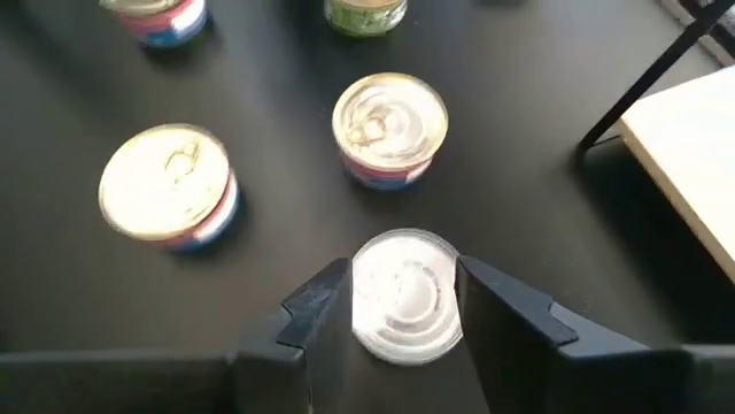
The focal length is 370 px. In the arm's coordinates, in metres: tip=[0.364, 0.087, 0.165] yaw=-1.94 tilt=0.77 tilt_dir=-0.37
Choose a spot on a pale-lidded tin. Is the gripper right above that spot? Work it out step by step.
Pale-lidded tin: at (404, 301)
Where the gripper would land: (391, 326)
Error right in the image ≈ 0.009 m
Error up in the image ≈ 0.015 m
Image right, in the arm's axes = (cos(yaw), sin(yaw)) = (cos(-1.94), sin(-1.94)) = (-0.361, -0.933)
Image up, in the arm's axes = (-sin(yaw), cos(yaw)) = (0.933, -0.361)
Move = error right × image right + error up × image up = 0.009 × (-0.361, -0.933) + 0.015 × (0.933, -0.361) = (0.011, -0.014) m
Goal = tip + move = (0.364, 0.087) + (0.011, -0.014) = (0.375, 0.073) m
Distance to move = √(0.011² + (-0.014)²) = 0.018 m
Lined up (within 0.02 m)? 0.018 < 0.02, so yes
